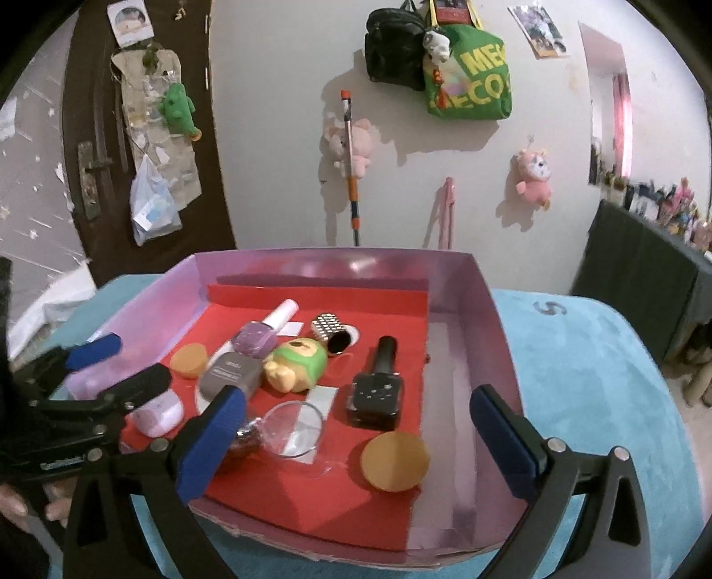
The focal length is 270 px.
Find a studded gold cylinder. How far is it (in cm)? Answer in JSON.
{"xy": [329, 332], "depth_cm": 21.6}
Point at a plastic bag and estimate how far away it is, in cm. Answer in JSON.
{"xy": [154, 212], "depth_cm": 68.5}
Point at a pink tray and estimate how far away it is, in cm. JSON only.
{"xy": [466, 511], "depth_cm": 11.4}
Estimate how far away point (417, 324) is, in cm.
24.5
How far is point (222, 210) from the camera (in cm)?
119.8
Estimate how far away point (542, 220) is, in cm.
97.1
